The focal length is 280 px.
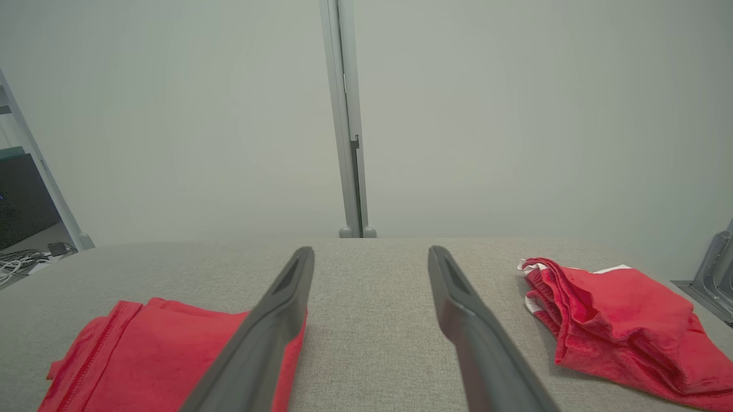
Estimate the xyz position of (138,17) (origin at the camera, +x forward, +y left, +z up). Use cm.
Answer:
(72.2, 57.6, 47.8)

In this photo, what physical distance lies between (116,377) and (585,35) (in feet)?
3.023

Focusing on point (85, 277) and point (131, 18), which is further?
point (131, 18)

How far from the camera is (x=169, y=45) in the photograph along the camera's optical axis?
0.738 meters

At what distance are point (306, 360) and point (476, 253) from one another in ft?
0.978

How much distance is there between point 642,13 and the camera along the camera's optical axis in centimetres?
57.7

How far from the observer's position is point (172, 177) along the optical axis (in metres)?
0.875

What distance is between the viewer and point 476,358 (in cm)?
6.3

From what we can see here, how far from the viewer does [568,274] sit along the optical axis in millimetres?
270

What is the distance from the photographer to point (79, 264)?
49.2cm

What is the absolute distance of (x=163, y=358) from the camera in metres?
0.220

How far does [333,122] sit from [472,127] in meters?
0.349

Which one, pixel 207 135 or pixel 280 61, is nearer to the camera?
pixel 280 61

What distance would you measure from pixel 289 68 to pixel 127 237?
2.753ft

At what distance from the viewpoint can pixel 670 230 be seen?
0.720 m

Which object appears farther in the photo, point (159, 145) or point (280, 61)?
point (159, 145)

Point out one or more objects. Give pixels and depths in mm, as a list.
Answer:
- garment [154,349]: 224 mm

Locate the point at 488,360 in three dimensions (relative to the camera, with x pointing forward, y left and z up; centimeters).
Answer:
(6.1, -2.8, -3.5)
